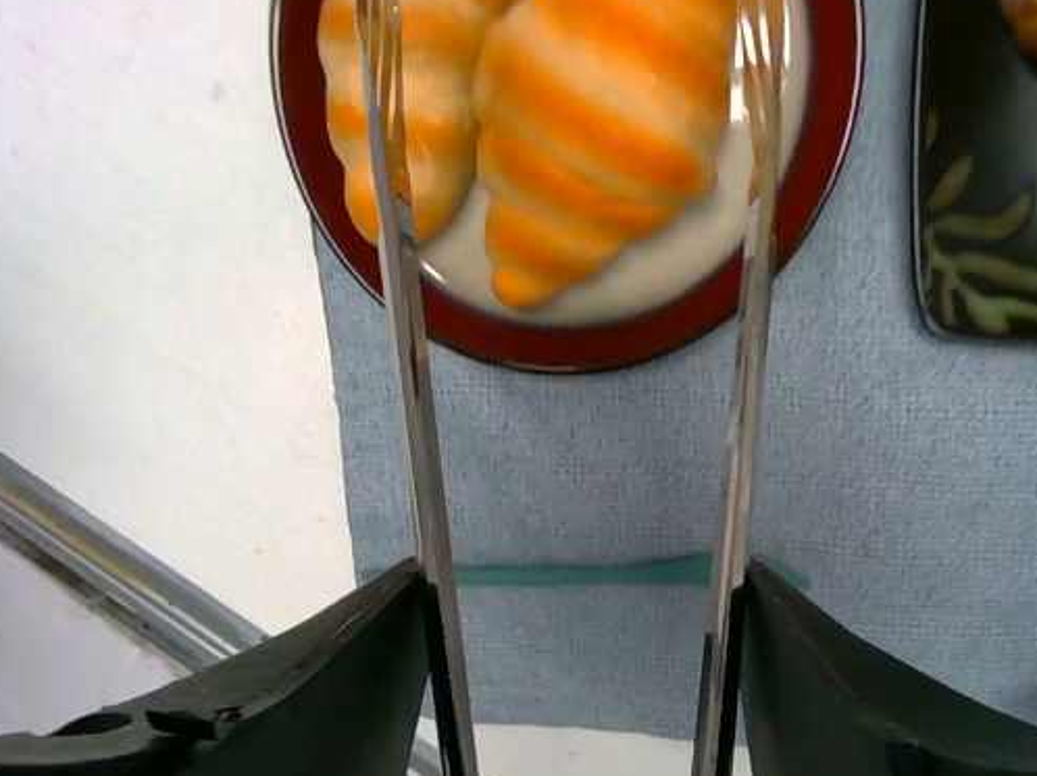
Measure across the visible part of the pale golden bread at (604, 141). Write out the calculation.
True size: about 7.7 cm
Opposite edges: (479, 141), (721, 141)
Size in the image = 721 - 479 = 242 px
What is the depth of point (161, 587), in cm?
39.3
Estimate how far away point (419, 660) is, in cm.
14.0
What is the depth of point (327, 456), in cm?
35.5
